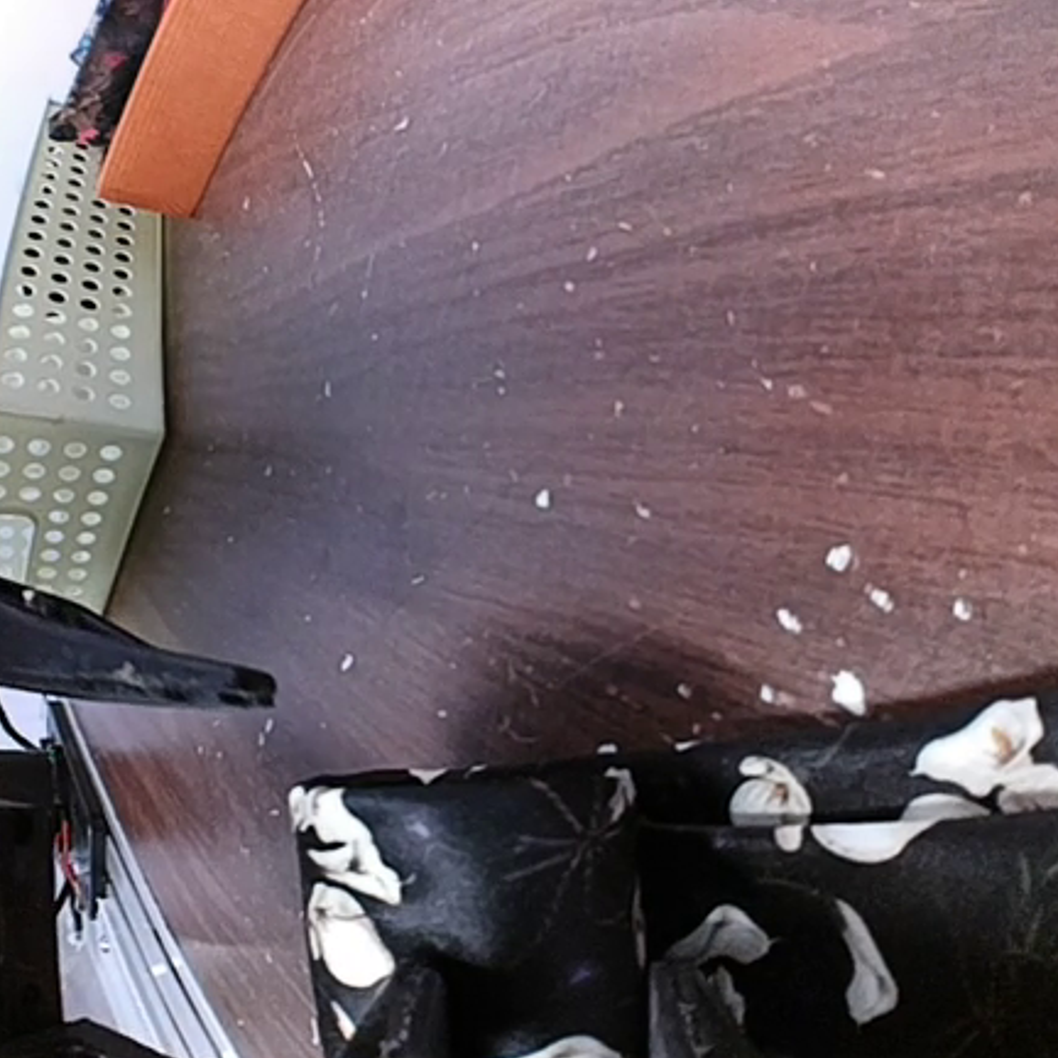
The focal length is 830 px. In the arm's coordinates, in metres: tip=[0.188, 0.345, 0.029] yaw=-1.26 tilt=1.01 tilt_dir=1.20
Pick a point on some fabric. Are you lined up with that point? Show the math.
Fabric: at (1007, 922)
Where the gripper would land if lowered vertically: (546, 1003)
Error right in the picture ≈ 0.053 m
Error up in the picture ≈ 0.017 m
Picture right, in the arm's axes = (cos(yaw), sin(yaw)) = (cos(-1.26), sin(-1.26)) = (0.306, -0.952)
Picture up, in the arm's axes = (-sin(yaw), cos(yaw)) = (0.952, 0.306)
Move = error right × picture right + error up × picture up = 0.053 × (0.306, -0.952) + 0.017 × (0.952, 0.306) = (0.032, -0.045) m
Target = tip + move = (0.188, 0.345) + (0.032, -0.045) = (0.220, 0.300) m
Length of the move = √(0.032² + (-0.045)²) = 0.055 m
Lined up (within 0.02 m)? 0.055 ≥ 0.02, so no
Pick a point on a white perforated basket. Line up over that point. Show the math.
White perforated basket: at (67, 439)
Where the gripper would land if lowered vertically: (546, 1003)
Error right in the picture ≈ -0.260 m
Error up in the picture ≈ 0.136 m
Picture right, in the arm's axes = (cos(yaw), sin(yaw)) = (cos(-1.26), sin(-1.26)) = (0.306, -0.952)
Picture up, in the arm's axes = (-sin(yaw), cos(yaw)) = (0.952, 0.306)
Move = error right × picture right + error up × picture up = -0.260 × (0.306, -0.952) + 0.136 × (0.952, 0.306) = (0.050, 0.289) m
Target = tip + move = (0.188, 0.345) + (0.050, 0.289) = (0.238, 0.634) m
Length of the move = √(0.050² + 0.289²) = 0.293 m
Lined up to begin with (within 0.02 m)? 0.293 ≥ 0.02, so no
